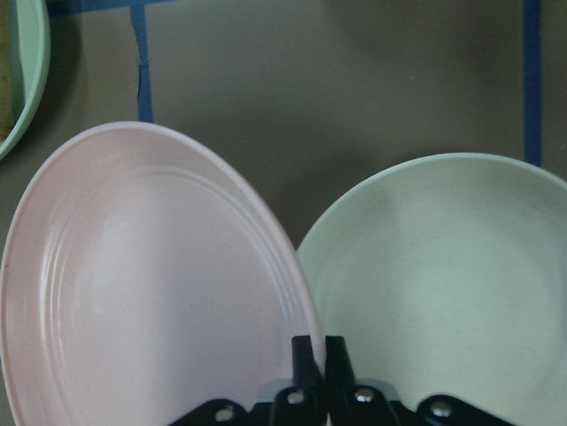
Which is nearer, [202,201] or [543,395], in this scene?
[202,201]

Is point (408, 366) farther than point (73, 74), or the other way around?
point (73, 74)

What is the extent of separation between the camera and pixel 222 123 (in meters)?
0.268

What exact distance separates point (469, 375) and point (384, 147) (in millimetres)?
148

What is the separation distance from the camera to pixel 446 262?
0.813 ft

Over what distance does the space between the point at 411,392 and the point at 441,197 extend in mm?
121

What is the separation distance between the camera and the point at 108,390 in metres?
0.203

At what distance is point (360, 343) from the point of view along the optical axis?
25.6cm

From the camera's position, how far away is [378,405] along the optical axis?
0.109m

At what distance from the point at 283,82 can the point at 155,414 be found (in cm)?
19.9

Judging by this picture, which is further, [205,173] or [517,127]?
[517,127]

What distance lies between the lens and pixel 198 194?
0.175m

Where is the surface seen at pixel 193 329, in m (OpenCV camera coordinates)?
(-0.040, 0.050, 0.179)

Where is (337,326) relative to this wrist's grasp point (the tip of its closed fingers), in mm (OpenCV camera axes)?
(20, 12, 96)

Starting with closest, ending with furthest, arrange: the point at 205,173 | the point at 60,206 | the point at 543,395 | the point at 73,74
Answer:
the point at 205,173, the point at 60,206, the point at 543,395, the point at 73,74

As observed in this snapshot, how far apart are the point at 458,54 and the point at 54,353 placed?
0.943 feet

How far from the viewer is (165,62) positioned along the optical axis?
0.270 meters

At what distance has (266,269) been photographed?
16.9cm

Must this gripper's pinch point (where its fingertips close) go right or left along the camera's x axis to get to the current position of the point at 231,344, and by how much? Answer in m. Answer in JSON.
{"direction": "left", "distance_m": 0.035}

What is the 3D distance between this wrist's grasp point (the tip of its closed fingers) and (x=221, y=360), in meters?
0.044

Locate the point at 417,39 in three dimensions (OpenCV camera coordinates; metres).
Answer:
(0.081, -0.107, 0.251)

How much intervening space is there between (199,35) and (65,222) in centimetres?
14.5

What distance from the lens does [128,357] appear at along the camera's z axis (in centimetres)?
19.5

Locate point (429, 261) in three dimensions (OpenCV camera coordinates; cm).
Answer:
(8.7, 2.8, 24.9)

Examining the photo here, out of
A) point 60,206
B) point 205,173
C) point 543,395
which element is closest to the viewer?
point 205,173

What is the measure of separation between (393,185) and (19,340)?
21.8 centimetres

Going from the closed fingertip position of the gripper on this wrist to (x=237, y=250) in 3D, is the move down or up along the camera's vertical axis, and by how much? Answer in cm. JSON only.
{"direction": "up", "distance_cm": 4.2}
